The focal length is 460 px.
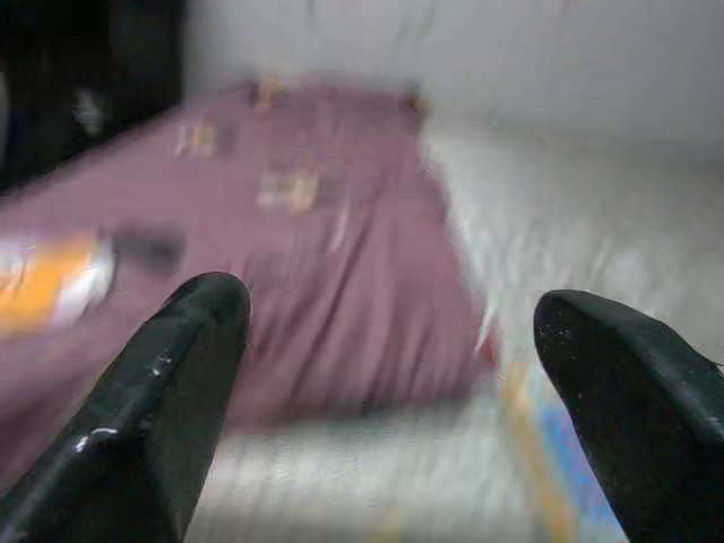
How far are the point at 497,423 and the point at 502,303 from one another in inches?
7.97

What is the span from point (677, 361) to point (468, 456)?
289 millimetres

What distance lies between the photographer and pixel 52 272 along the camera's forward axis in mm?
423

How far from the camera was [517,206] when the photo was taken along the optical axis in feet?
2.798

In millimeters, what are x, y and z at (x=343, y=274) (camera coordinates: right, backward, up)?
(-19, -377, -3)

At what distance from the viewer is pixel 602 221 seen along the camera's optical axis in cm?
84.2

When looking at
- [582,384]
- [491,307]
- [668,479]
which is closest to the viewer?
[668,479]

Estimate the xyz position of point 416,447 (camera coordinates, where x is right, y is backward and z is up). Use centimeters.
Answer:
(3.6, -33.1, -12.6)

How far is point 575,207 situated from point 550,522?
2.391 ft

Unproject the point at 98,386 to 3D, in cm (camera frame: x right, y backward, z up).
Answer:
(-3.6, -6.2, -1.6)

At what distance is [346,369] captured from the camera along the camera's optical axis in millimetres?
328

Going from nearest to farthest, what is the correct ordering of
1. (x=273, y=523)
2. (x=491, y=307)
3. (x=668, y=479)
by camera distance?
(x=668, y=479) → (x=273, y=523) → (x=491, y=307)

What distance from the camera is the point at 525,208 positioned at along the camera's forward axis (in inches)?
33.26

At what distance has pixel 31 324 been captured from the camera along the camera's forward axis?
35.4 centimetres

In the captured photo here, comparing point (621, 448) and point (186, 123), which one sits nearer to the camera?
point (621, 448)

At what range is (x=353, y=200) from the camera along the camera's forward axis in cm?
71.8

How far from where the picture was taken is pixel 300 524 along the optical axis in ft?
0.915

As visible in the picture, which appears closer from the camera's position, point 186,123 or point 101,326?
point 101,326

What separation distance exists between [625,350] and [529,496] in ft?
0.888

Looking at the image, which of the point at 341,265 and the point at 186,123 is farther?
the point at 186,123

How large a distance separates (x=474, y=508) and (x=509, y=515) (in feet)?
0.070

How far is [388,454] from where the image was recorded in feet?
1.062
